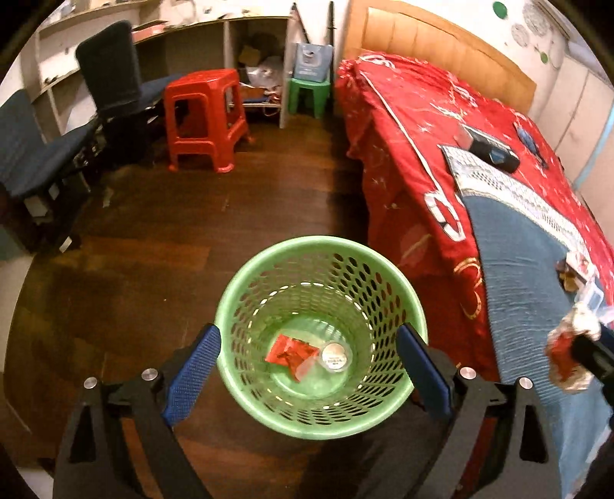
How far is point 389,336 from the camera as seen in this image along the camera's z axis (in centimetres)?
35.0

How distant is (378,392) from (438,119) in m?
0.68

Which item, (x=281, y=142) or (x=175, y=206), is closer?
(x=175, y=206)

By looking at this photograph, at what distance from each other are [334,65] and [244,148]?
0.92m

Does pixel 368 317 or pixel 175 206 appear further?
pixel 175 206

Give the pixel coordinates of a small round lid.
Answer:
(335, 357)

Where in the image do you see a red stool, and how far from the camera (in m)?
[207, 114], 0.805 m

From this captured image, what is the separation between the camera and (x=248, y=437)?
483 millimetres

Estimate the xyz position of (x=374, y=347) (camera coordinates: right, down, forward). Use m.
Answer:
(0.125, 0.160, 0.403)

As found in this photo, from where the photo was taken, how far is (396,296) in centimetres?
32.4

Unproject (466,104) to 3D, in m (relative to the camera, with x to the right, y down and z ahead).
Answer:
(0.905, -0.886, 0.888)

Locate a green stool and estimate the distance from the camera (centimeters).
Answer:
(310, 84), 125.3 centimeters

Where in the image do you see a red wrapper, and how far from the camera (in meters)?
[292,351], 0.455 meters

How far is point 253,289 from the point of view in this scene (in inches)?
13.10

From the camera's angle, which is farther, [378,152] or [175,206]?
[175,206]

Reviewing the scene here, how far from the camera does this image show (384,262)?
32.3 cm

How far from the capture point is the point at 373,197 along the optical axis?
2.048 ft

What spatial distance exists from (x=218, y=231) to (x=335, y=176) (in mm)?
613

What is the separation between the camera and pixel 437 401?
63mm

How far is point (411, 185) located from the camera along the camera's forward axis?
37.5 cm

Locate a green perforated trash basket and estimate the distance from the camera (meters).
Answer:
(406,308), 0.303 meters

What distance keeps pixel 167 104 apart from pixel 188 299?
2.821 feet
